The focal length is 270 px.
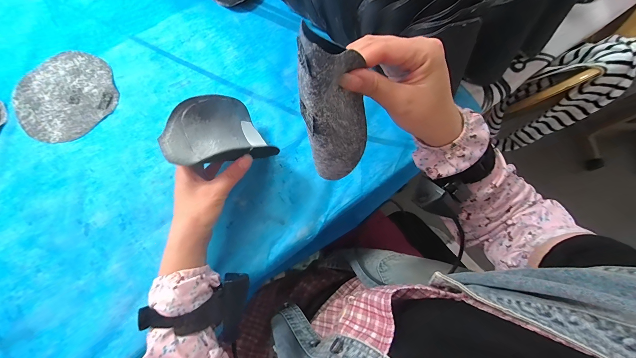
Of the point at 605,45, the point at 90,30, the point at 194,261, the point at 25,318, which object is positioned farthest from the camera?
the point at 90,30

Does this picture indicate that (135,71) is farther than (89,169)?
Yes

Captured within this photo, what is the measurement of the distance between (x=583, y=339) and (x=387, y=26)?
14.01 inches

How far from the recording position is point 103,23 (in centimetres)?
44.7

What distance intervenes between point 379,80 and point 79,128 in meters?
0.44

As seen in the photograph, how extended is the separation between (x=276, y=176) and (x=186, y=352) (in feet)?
0.73

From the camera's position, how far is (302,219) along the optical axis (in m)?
0.37

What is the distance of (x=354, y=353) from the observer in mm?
236

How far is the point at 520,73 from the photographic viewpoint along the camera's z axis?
44.2 centimetres

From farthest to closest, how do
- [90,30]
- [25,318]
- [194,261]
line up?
1. [90,30]
2. [25,318]
3. [194,261]

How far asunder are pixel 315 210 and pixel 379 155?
129 millimetres

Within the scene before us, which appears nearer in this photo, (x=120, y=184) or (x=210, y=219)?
(x=210, y=219)

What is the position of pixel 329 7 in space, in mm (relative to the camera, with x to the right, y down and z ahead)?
(17, -245, 389)

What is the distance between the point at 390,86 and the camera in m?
0.21

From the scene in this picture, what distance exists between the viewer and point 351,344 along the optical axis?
0.25 meters

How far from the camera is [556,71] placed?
439 millimetres

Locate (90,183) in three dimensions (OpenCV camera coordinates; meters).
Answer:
(-0.318, 0.007, 0.380)

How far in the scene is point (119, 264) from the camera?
0.35 m

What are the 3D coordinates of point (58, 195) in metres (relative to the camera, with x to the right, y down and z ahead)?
(-0.359, 0.022, 0.377)

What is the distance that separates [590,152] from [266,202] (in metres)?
1.33

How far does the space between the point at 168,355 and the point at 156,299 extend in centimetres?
5.2

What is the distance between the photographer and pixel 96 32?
1.450 ft

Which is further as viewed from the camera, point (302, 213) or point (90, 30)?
point (90, 30)
